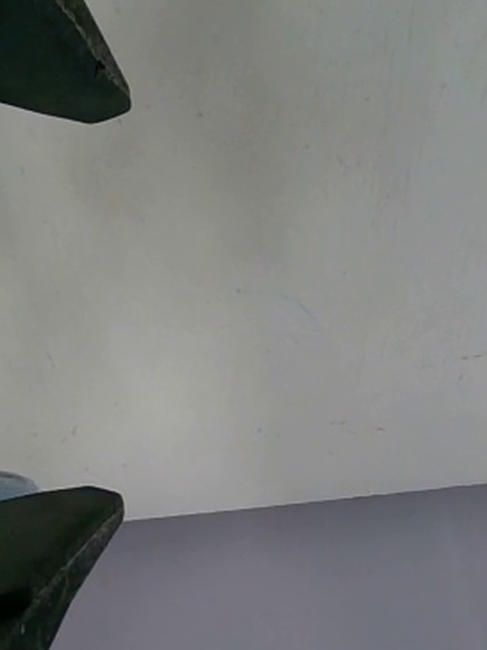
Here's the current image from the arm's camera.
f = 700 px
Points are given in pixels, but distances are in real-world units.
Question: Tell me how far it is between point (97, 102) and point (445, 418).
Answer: 55.0cm

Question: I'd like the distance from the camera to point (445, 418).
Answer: 63.3cm

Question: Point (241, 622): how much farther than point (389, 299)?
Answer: 29.6cm

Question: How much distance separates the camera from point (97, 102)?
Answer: 14.0cm

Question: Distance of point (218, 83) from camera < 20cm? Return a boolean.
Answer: False

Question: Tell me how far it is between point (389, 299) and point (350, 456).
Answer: 25.1cm

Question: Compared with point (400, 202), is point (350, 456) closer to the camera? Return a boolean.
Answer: False

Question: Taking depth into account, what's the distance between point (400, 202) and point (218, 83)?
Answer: 13.3cm

